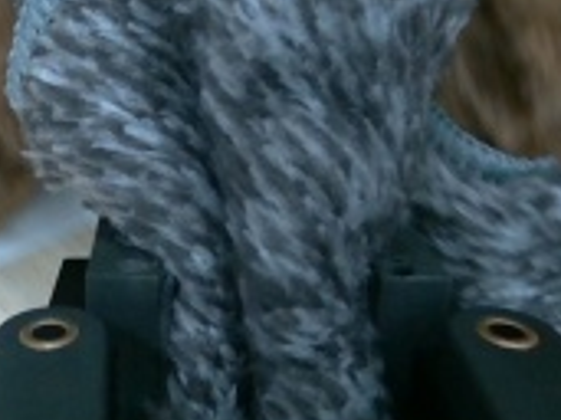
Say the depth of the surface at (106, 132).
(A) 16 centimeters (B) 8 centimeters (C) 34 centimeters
B
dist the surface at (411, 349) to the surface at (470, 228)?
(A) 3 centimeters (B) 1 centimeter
A
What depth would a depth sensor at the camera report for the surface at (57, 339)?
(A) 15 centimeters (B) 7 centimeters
B
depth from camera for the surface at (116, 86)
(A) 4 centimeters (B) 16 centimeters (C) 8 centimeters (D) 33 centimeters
C
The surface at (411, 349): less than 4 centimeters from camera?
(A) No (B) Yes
A
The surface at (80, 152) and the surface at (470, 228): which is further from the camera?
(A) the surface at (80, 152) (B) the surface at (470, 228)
B
